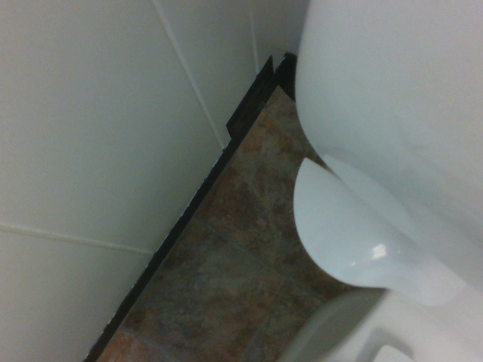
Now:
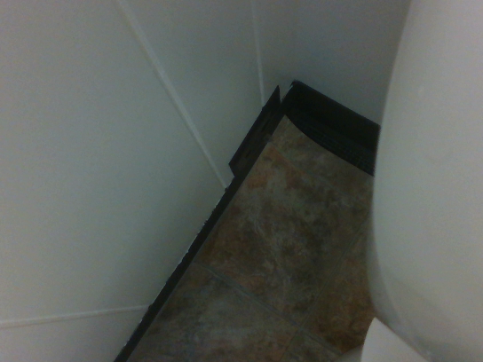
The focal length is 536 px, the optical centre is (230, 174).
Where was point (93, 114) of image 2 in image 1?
[114, 59]
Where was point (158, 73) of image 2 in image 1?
[165, 29]
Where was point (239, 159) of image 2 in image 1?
[235, 122]
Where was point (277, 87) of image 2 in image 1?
[270, 57]
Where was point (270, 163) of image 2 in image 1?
[264, 130]
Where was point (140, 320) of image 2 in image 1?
[146, 266]
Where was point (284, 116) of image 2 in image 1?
[277, 86]
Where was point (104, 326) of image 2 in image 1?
[115, 261]
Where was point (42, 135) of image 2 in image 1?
[75, 70]
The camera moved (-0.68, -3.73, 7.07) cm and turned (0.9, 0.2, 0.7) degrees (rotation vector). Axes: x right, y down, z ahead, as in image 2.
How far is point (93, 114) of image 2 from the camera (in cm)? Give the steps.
Match in image 1: (114, 59)
Lens distortion: small
Corrected for the turn = (114, 59) rotated by (-0.9, -0.2, -0.7) degrees = (111, 69)
Shift in y = 69 - 114 = -45 px
Pixels from centre = 69 - 174 = -105 px
Depth = (focal length * move down - pixels from centre * move ahead) / shift = (536 * (-3.73) - (-105) * 7.07) / (-45) = (-1999.28 - (-742.35)) / (-45) = -1256.93 / (-45) = 27.9 cm
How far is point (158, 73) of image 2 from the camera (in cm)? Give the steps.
Match in image 1: (165, 29)
Lens distortion: small
Corrected for the turn = (165, 29) rotated by (-0.9, -0.2, -0.7) degrees = (162, 39)
Shift in y = 39 - 73 = -34 px
Pixels from centre = 39 - 174 = -135 px
Depth = (focal length * move down - pixels from centre * move ahead) / shift = (536 * (-3.73) - (-135) * 7.07) / (-34) = (-1999.28 - (-954.45)) / (-34) = -1044.83 / (-34) = 30.7 cm
